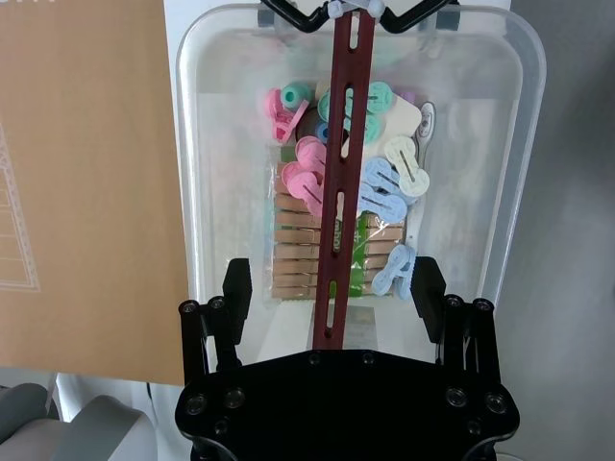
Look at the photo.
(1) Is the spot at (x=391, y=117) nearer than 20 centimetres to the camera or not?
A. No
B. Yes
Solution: A
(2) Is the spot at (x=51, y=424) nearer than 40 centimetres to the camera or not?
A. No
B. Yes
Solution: A
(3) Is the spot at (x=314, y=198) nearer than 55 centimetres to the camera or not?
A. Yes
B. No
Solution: A
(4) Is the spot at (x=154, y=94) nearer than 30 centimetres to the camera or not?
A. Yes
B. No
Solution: B
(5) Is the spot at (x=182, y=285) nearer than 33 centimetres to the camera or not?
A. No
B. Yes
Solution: A
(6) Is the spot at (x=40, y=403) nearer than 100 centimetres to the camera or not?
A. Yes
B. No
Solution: A
